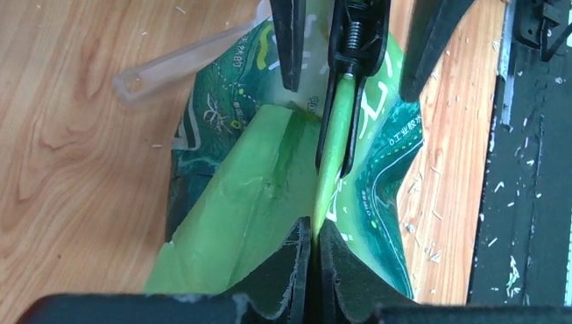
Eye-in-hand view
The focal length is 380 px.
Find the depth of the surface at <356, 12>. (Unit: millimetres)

Close to 141 mm.

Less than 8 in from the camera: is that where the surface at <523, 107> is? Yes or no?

no

